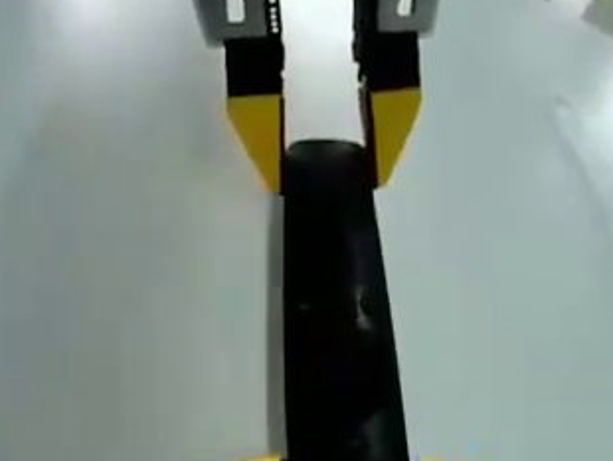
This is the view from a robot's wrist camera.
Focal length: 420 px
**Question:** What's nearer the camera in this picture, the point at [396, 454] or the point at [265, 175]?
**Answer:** The point at [396, 454]

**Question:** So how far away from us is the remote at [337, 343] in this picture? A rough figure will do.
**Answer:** 12 centimetres

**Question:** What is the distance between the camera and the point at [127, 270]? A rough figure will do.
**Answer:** 15 centimetres

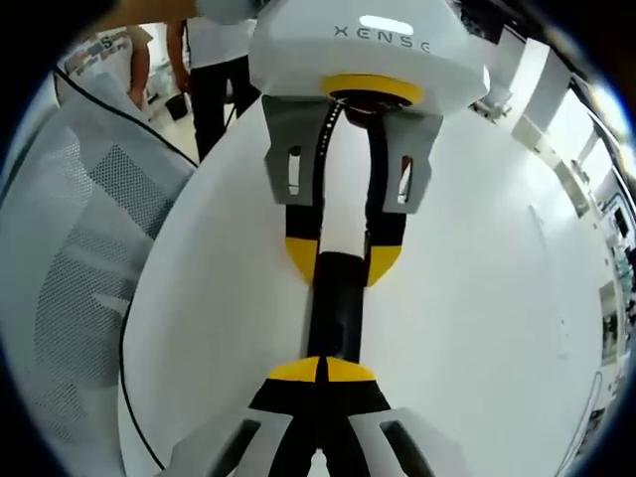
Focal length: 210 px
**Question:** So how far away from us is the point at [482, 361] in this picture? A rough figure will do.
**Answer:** 14 centimetres

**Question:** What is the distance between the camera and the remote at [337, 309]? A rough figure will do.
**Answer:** 15 centimetres

